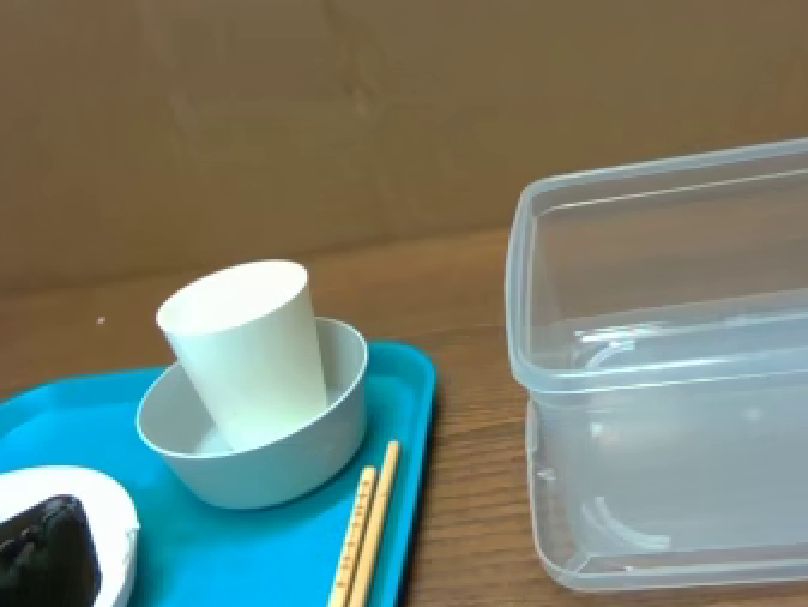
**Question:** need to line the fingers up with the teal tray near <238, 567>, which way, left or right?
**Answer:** Left, no doubt.

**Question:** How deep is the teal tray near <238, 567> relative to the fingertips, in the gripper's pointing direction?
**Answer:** 187 mm along the approach axis.

